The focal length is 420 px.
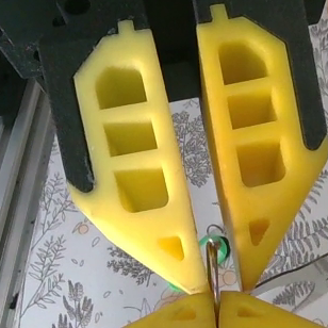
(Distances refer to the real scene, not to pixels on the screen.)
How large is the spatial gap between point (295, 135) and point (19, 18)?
77mm

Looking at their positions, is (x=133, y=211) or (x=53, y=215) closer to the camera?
(x=133, y=211)

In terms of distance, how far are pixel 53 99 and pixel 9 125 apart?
30.3 centimetres

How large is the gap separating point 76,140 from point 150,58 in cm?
2.5

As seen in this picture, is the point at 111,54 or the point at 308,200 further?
the point at 308,200

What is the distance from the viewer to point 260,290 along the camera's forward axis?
285 mm

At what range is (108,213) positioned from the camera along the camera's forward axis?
3.68 inches

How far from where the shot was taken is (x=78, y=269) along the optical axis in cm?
30.6

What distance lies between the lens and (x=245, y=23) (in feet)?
0.314

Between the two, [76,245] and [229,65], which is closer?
[229,65]

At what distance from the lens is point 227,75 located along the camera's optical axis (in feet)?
0.334

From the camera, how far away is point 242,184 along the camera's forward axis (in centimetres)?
9.3

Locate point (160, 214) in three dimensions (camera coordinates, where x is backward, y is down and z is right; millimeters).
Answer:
(-93, 11, -1)

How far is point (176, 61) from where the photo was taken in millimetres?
136

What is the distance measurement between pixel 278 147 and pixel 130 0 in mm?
50

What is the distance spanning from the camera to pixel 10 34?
0.385 feet

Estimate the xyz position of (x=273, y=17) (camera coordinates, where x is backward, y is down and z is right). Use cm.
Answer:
(-9.6, -3.5, 2.6)
